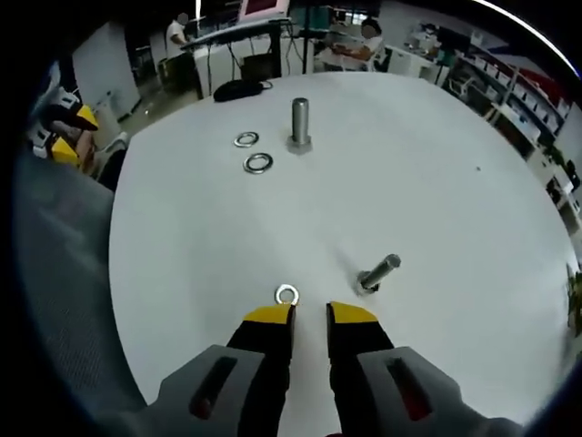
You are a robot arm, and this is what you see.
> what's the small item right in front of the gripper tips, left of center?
a small metal ring, like a washer
> Depth estimate for the point at x=392, y=260, please. Report lengths in centimetres.
Around 9.4 centimetres
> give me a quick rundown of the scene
A gripper with yellow-tipped fingers is over a white table holding two bolts standing on their heads and a few metal rings. A dark object sits at the far edge of the table. Behind it is a workspace with desks, shelves and a couple of people.
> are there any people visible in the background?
Yes, there are people in the background near the top of the image.
